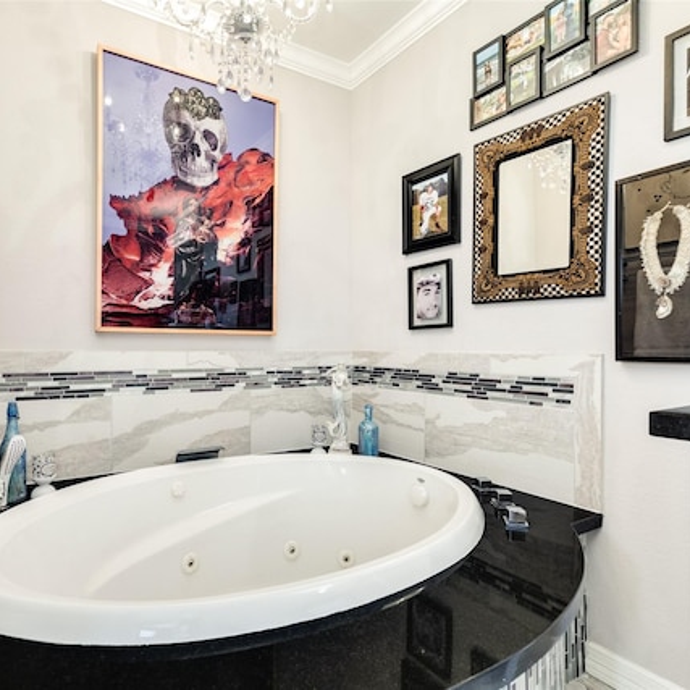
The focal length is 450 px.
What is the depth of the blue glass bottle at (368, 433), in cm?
202.9
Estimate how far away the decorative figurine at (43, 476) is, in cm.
156.2
